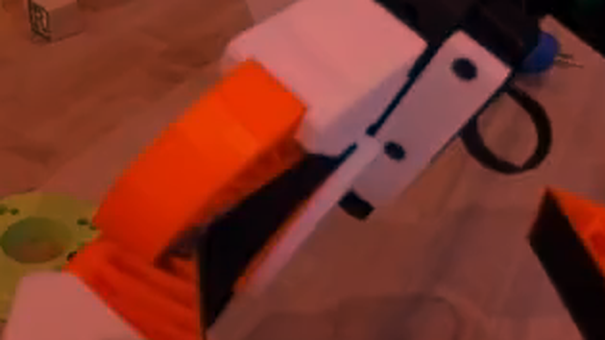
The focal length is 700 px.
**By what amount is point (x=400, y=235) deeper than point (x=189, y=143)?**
11.3 inches

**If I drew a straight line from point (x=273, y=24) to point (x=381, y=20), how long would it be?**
1.3 inches

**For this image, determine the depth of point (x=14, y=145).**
18.2 inches

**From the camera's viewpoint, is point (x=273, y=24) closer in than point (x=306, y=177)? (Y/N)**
Y

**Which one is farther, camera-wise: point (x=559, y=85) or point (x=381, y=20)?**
point (x=559, y=85)

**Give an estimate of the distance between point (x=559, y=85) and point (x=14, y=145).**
18.3 inches

